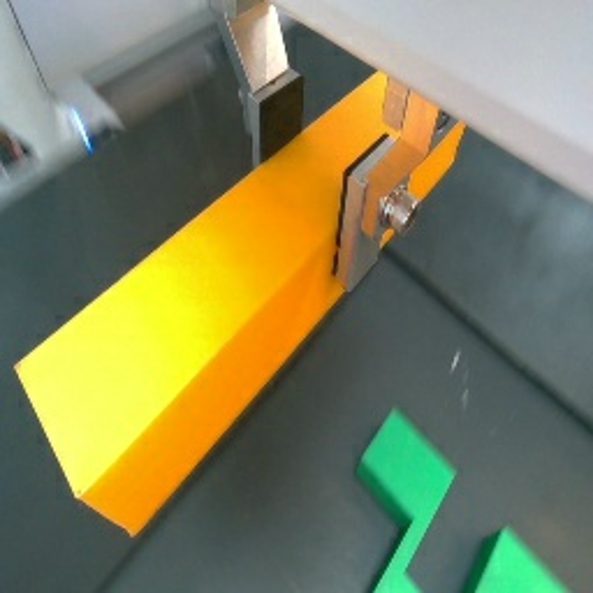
The distance from the camera to the surface at (228, 144) is 31.1 cm.
The distance from the camera to the surface at (79, 140) is 38.6 cm.
Looking at the surface at (265, 186) and the surface at (40, 452), the one further back is the surface at (40, 452).
The z-distance from the camera to the surface at (147, 177) is 27.5 cm.
